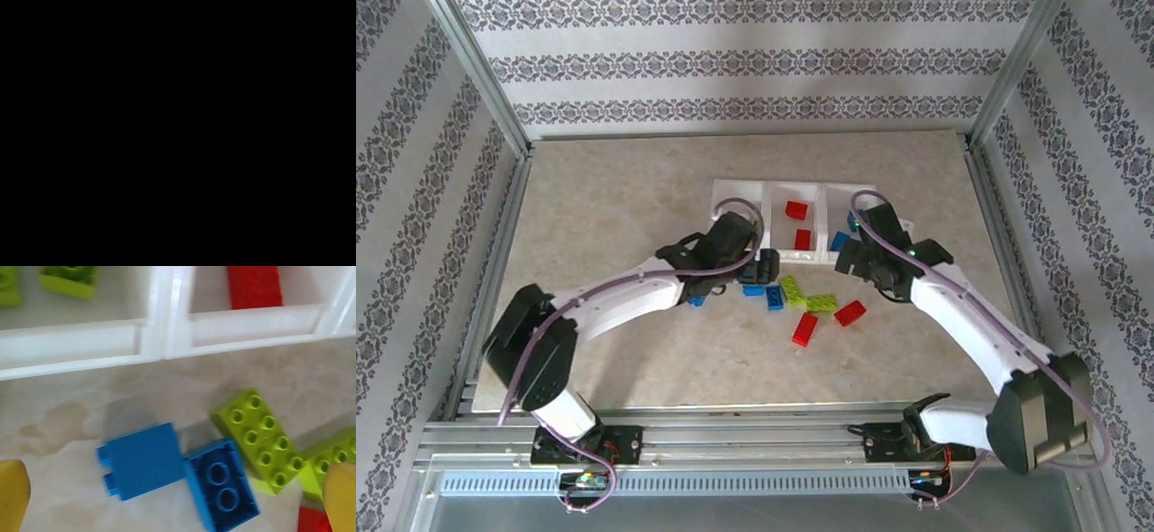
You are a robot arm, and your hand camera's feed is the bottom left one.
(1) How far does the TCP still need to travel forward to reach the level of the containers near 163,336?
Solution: Approximately 9.8 cm.
